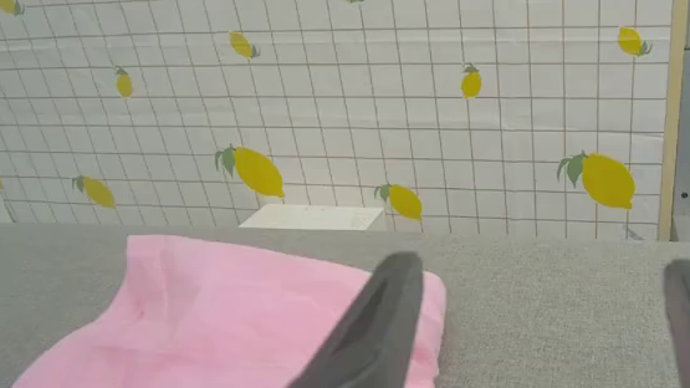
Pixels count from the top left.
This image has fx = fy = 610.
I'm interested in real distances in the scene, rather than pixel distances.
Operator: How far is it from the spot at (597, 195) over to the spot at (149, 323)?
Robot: They're about 74 cm apart.
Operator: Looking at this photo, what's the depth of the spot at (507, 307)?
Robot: Depth: 35 cm.
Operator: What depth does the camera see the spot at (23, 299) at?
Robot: Maybe 48 cm.
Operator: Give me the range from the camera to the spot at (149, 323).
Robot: 31 cm or so.
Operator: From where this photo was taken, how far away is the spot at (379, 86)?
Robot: Roughly 96 cm from the viewpoint.
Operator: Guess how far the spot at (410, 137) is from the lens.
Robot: Close to 98 cm.
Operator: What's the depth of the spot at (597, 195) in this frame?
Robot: I'd say 88 cm.
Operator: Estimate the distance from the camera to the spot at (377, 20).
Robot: Close to 92 cm.
